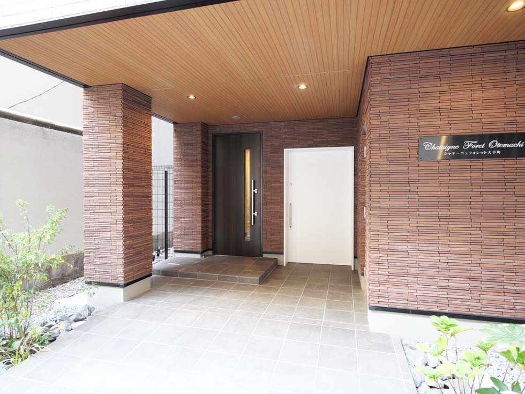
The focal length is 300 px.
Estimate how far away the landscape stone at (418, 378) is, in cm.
218.7
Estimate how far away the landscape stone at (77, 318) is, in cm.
314.1
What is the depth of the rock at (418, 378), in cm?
218.7
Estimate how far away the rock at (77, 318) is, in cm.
314.1
